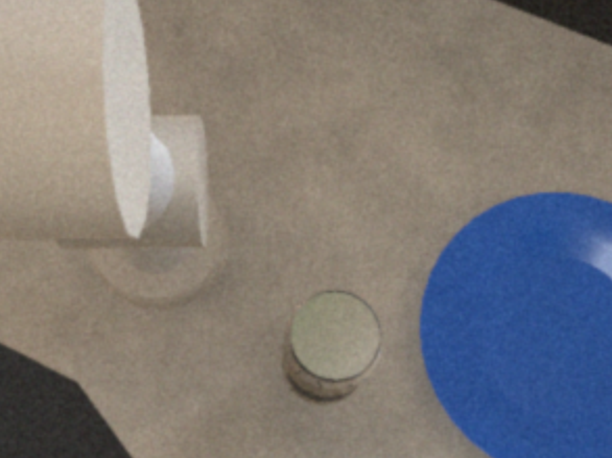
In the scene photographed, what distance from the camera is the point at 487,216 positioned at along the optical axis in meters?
0.743

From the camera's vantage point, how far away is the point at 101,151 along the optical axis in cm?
25.1

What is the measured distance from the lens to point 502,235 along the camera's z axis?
29.37 inches

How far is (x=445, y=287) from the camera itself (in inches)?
28.55

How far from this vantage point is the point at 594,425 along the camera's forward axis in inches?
27.60

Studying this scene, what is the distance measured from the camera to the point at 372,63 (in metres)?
0.810

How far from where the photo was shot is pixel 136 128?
30.5 cm

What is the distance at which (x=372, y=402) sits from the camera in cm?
70.6

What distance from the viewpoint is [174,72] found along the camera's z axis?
0.799 m
